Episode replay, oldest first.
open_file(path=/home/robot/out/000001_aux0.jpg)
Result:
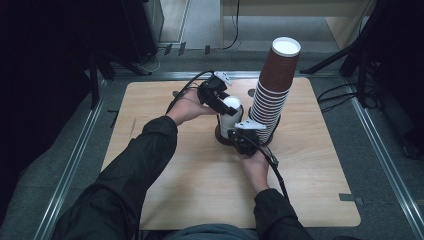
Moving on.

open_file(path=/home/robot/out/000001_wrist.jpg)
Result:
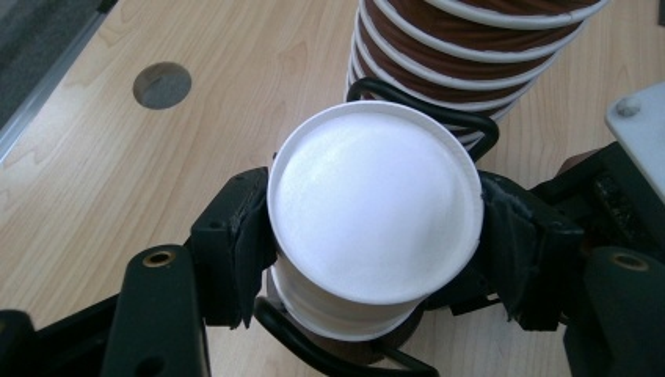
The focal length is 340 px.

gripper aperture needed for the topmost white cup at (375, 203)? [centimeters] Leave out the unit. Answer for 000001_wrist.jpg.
5.5

